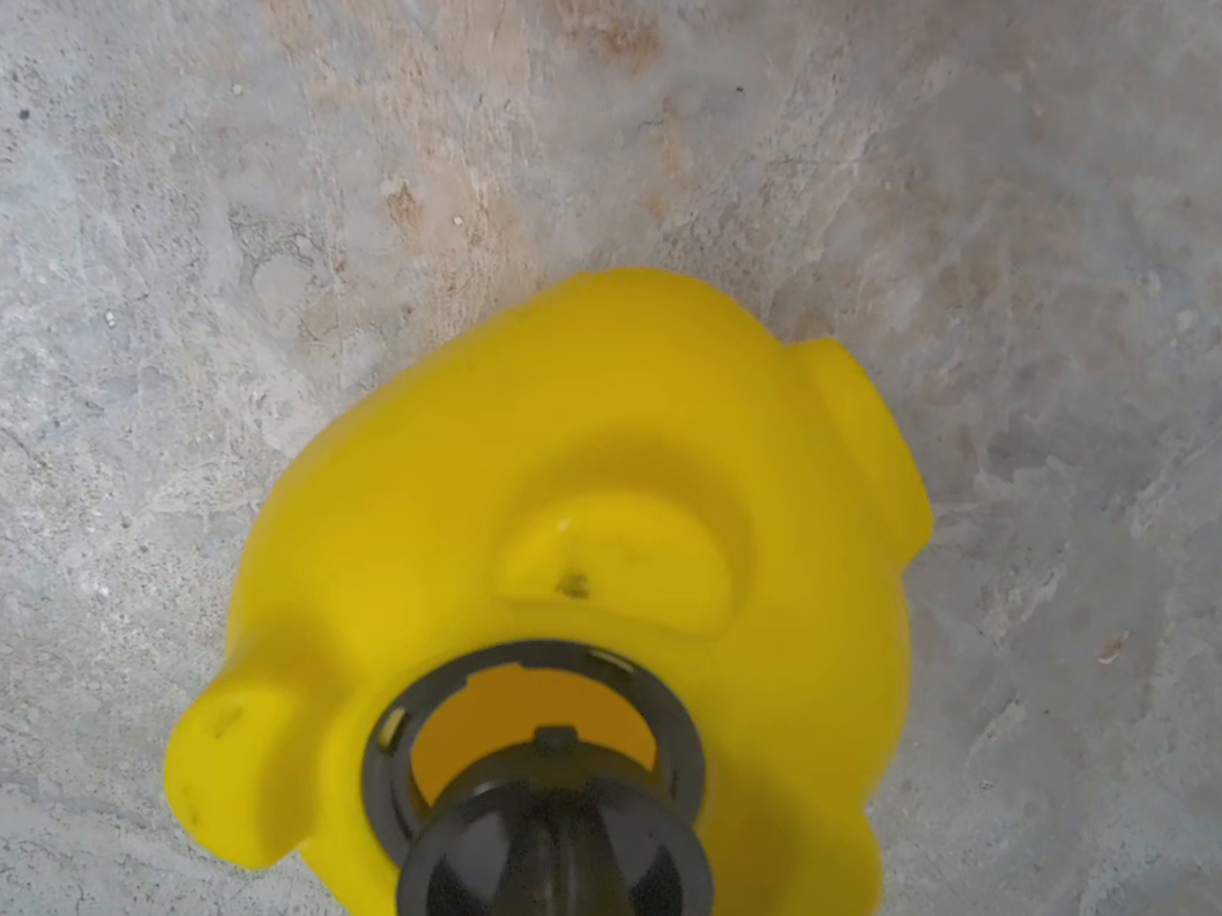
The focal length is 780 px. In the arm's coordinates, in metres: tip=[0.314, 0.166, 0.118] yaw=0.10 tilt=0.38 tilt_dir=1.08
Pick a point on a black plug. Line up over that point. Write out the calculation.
Black plug: pixel (439, 879)
Where the gripper would land: (465, 546)
Gap right in the image ≈ -0.015 m
Gap up in the image ≈ -0.001 m
Image right, in the arm's axes = (cos(yaw), sin(yaw)) = (cos(0.10), sin(0.10)) = (0.995, 0.100)
Image up, in the arm's axes = (-sin(yaw), cos(yaw)) = (-0.100, 0.995)
Move = gap right * image right + gap up * image up = -0.015 * (0.995, 0.100) + (-0.001) * (-0.100, 0.995) = (-0.015, -0.002) m
New position = tip + move = (0.314, 0.166) + (-0.015, -0.002) = (0.299, 0.164) m
Length of the move = sqrt((-0.015)^2 + (-0.002)^2) = 0.015 m
Lined up already (within 0.02 m)? 0.015 < 0.02, so yes
